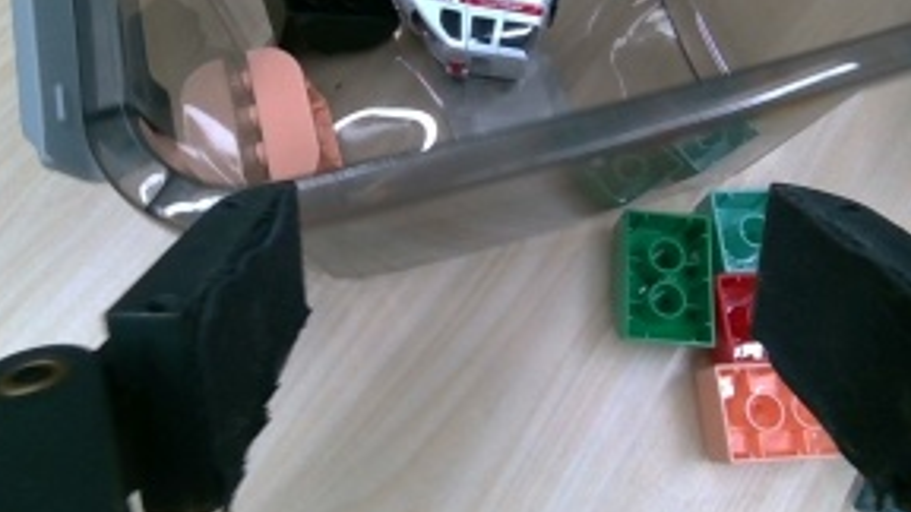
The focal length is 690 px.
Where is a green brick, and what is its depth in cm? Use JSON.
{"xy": [665, 241], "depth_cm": 25.2}
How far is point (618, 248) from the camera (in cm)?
25.8
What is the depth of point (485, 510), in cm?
23.8
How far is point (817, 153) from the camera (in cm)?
29.0
